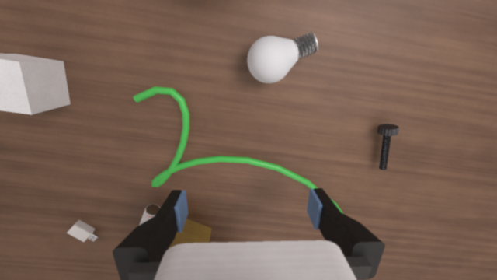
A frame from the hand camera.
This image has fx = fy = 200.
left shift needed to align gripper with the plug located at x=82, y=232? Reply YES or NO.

YES

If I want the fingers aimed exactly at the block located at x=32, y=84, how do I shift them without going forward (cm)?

The planar move that aligns the end effector with the block located at x=32, y=84 is 14 cm left and 8 cm up.

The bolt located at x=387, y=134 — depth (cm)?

Looking through the camera, the bolt located at x=387, y=134 is about 16 cm away.

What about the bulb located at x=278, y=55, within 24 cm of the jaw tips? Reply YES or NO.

YES

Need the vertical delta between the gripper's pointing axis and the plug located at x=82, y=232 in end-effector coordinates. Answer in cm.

In the end effector's frame, the plug located at x=82, y=232's up/down displacement from the approach line is 6 cm down.

